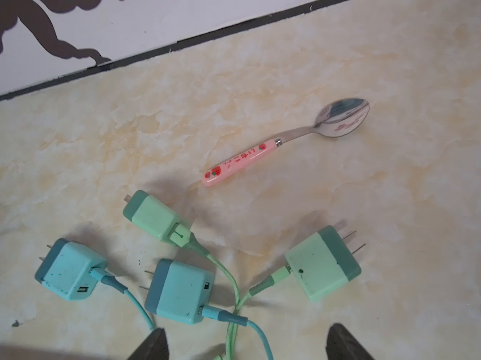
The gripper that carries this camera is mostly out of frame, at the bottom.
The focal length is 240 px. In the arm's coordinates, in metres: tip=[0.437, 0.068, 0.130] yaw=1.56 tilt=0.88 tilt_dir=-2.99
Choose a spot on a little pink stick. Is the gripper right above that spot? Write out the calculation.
Little pink stick: at (222, 170)
Going straight down, the gripper lands at: (274, 326)
Error right in the picture ≈ -0.045 m
Error up in the picture ≈ 0.131 m
Picture right, in the arm's axes = (cos(yaw), sin(yaw)) = (cos(1.56), sin(1.56)) = (0.011, 1.000)
Picture up, in the arm's axes = (-sin(yaw), cos(yaw)) = (-1.000, 0.011)
Move = error right * picture right + error up * picture up = -0.045 * (0.011, 1.000) + 0.131 * (-1.000, 0.011) = (-0.131, -0.044) m
Goal = tip + move = (0.437, 0.068) + (-0.131, -0.044) = (0.306, 0.024) m
Distance to move = sqrt((-0.131)^2 + (-0.044)^2) = 0.138 m
Lined up (within 0.02 m)? 0.138 >= 0.02, so no
